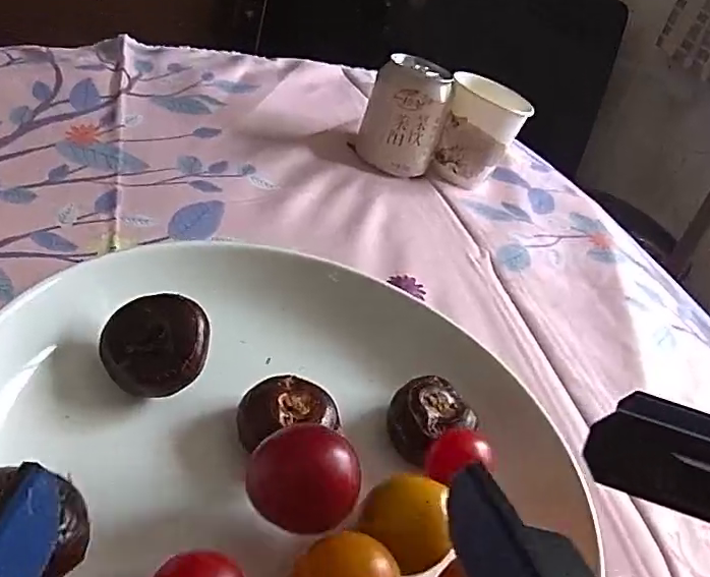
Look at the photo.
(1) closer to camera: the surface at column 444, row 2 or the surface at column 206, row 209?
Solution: The surface at column 206, row 209
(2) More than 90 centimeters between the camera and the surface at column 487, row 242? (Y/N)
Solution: N
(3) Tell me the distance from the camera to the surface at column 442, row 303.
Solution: 38.2 centimeters
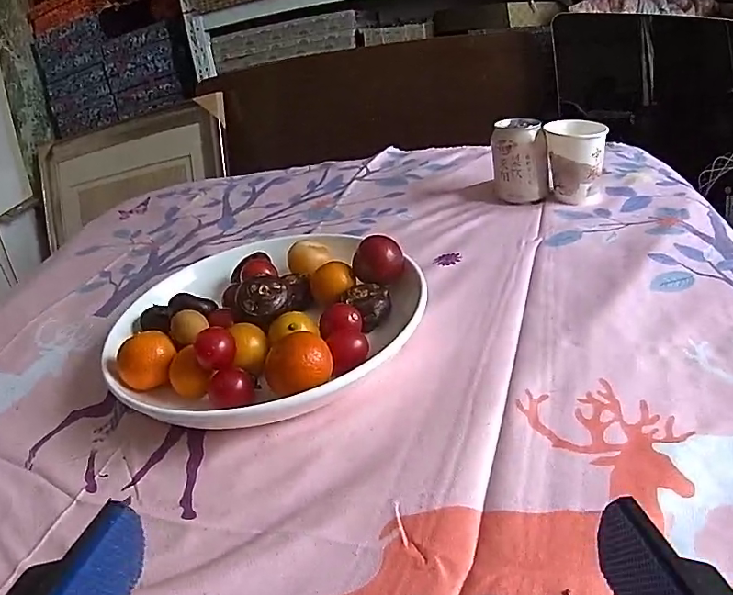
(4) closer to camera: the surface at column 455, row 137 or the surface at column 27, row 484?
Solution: The surface at column 27, row 484
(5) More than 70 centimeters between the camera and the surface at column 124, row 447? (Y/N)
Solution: N
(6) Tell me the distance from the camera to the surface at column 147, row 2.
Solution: 160.1 centimeters
